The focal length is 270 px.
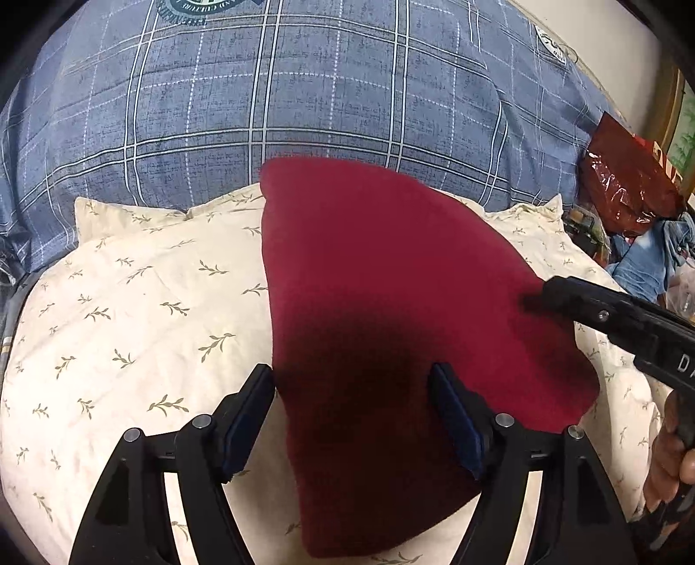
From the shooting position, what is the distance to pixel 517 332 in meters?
0.130

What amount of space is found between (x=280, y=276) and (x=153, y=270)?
0.440 feet

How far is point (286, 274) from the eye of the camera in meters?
0.128

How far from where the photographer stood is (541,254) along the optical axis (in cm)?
28.5

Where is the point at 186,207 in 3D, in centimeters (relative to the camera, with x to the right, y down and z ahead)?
(-18.0, -9.6, 24.3)

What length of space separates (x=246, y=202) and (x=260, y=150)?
5.6 cm

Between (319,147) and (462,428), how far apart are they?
267 mm

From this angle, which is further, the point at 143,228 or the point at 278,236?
the point at 143,228

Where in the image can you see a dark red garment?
(391, 304)

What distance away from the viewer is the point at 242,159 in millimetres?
230

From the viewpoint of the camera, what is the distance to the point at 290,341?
0.111 metres

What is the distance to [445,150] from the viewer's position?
0.272 m

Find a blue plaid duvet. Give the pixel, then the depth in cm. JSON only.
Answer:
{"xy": [303, 86], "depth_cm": 20.7}

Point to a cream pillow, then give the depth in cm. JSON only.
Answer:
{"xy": [138, 304], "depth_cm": 15.0}

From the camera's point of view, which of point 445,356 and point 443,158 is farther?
point 443,158

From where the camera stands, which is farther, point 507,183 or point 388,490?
point 507,183

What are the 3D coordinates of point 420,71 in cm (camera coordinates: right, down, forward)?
(7.9, -25.5, 21.7)

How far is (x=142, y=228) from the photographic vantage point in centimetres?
21.1

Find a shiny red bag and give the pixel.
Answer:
(626, 183)

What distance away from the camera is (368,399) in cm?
10.1

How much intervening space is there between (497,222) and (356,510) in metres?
0.360
